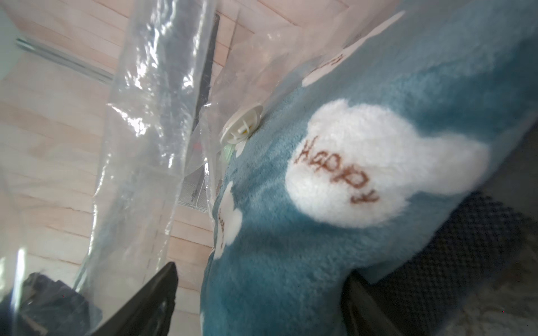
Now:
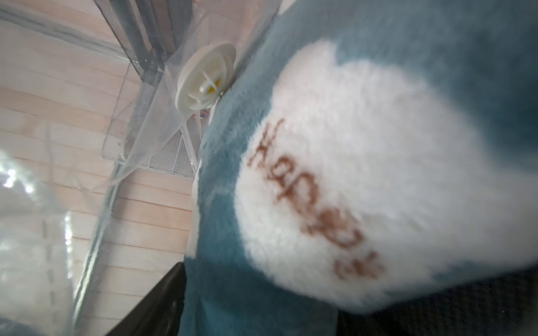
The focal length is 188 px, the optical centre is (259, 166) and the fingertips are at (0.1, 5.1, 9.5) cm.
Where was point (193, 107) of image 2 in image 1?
[229, 141]
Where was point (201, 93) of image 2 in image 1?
[239, 133]
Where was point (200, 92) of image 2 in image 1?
[238, 133]
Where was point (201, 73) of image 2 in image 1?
[242, 121]
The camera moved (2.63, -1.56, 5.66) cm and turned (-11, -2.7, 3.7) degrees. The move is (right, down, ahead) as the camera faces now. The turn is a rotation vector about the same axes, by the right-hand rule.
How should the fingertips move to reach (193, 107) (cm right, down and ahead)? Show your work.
Match in image 1: (229, 141)
Lens distortion: small
With the camera's turn undone = (229, 141) rotated by (11, 2.7, -3.7) degrees = (234, 105)
Parallax in x = 234 - 193 = 41 px
Pixels from centre = 234 - 259 = -25 px
Depth = (focal length * move right - pixels from centre * move ahead) / parallax = (188 * 2.63 - (-25) * 5.66) / 41 = (494.44 - (-141.5)) / 41 = 635.94 / 41 = 15.5 cm
Right of the camera: about -5.4 cm
Down from the camera: about -4.5 cm
From the fingertips = (right, down, depth) - fingertips = (-5.4, -4.5, 15.5) - (0.1, 5.1, 9.5) = (-5.5, -9.6, 6.0) cm
Would the fingertips close on that exact spot? no
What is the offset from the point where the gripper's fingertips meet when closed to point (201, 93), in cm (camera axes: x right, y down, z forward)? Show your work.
Match in image 1: (239, 133)
Lens distortion: small
With the camera's turn undone = (239, 133) rotated by (11, 2.7, -3.7) degrees = (244, 95)
Parallax in x = 244 - 201 = 43 px
Pixels from centre = 244 - 259 = -15 px
Depth = (focal length * move right - pixels from centre * move ahead) / parallax = (188 * 2.63 - (-15) * 5.66) / 43 = (494.44 - (-84.9)) / 43 = 579.34 / 43 = 13.5 cm
Right of the camera: about -4.1 cm
Down from the camera: about -4.8 cm
From the fingertips = (right, down, depth) - fingertips = (-4.1, -4.8, 13.5) - (0.1, 5.1, 9.5) = (-4.2, -9.9, 4.0) cm
Would the fingertips close on that exact spot? no
